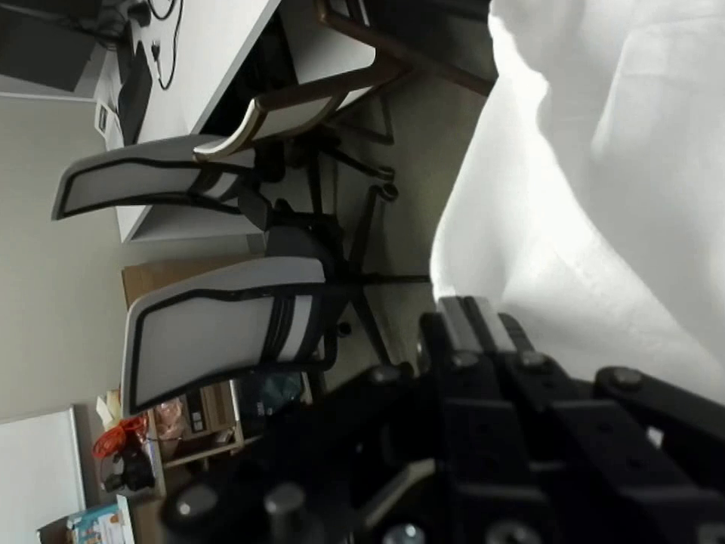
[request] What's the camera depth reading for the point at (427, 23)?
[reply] 1.65 meters.
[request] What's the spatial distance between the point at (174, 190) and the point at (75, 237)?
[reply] 0.67 meters.
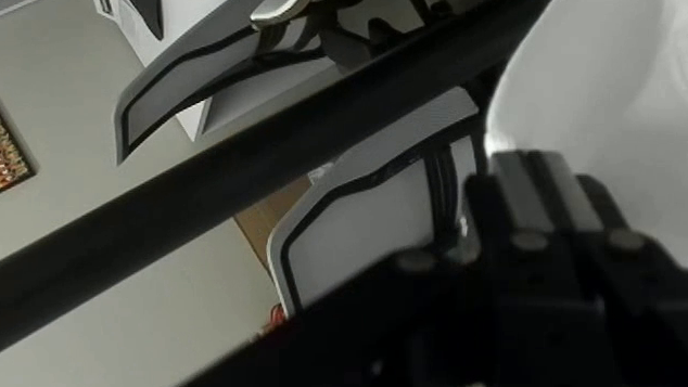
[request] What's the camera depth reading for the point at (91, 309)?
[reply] 2.25 meters.
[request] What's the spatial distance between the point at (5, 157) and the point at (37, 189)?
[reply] 0.12 meters.
